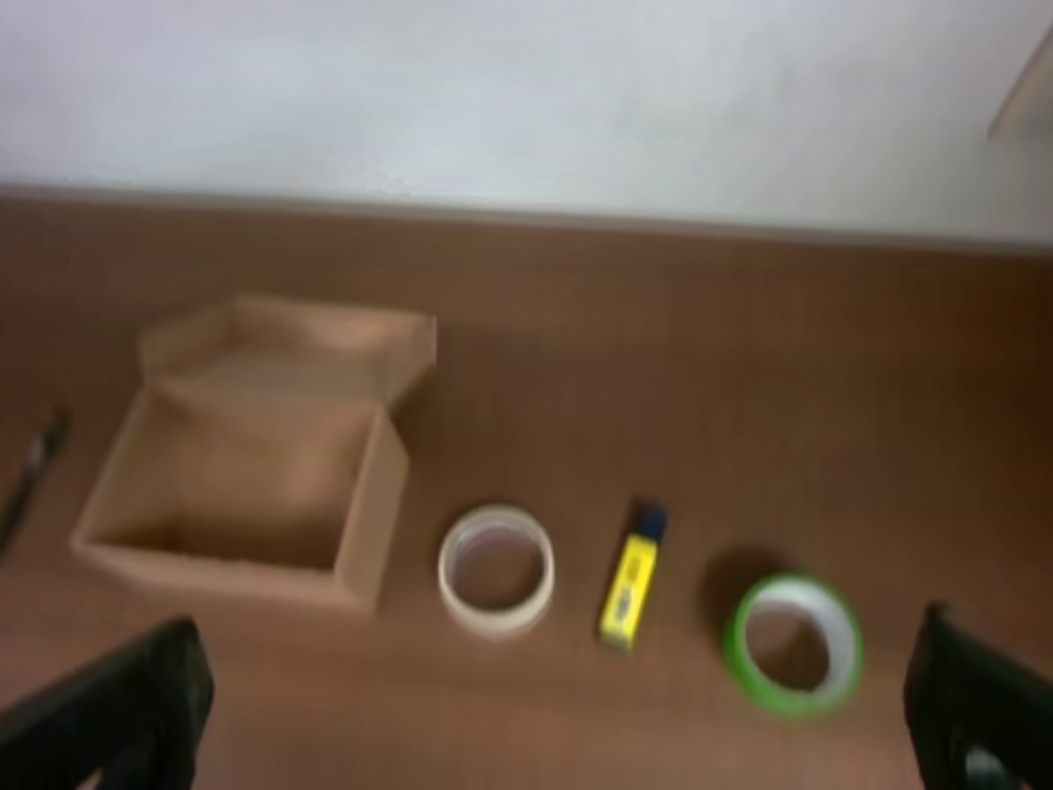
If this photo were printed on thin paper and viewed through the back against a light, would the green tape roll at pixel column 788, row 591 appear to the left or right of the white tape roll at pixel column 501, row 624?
left

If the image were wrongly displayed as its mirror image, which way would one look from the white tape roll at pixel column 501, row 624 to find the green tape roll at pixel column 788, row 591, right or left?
left

